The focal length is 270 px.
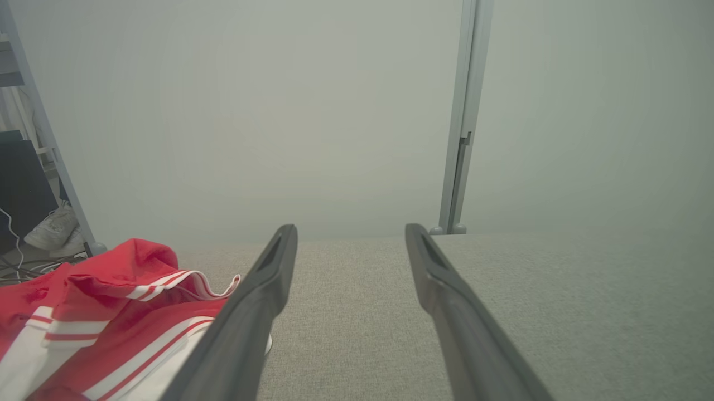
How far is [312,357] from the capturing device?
0.244m

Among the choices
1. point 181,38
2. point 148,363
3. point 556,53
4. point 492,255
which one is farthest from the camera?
point 556,53

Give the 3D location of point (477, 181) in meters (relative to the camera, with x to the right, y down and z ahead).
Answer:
(0.327, -0.032, 0.736)

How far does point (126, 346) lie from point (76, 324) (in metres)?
0.053

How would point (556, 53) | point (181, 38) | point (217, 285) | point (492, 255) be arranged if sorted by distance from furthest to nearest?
point (556, 53) → point (181, 38) → point (492, 255) → point (217, 285)

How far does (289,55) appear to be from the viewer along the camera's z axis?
57.5 centimetres

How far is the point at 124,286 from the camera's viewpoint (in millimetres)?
174

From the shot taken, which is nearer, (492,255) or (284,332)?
(284,332)

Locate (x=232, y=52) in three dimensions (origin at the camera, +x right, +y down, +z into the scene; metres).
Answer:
(-0.252, -0.292, 0.558)

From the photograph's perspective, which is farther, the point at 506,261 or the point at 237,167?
the point at 237,167

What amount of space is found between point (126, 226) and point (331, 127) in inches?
22.04

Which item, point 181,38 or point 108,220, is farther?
point 108,220

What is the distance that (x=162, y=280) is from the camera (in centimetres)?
20.9

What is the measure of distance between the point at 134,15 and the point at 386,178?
24.42 inches

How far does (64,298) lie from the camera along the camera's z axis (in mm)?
147

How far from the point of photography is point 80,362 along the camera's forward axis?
0.545ft

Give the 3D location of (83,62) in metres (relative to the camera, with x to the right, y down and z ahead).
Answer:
(-0.548, -0.266, 0.526)

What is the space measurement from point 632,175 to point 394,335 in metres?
0.887

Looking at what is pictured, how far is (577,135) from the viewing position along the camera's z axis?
2.274 ft

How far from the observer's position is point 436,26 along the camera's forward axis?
586 mm

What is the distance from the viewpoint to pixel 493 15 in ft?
1.957

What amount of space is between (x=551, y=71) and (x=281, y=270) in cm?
80.6

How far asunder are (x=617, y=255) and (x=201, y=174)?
80.1 centimetres
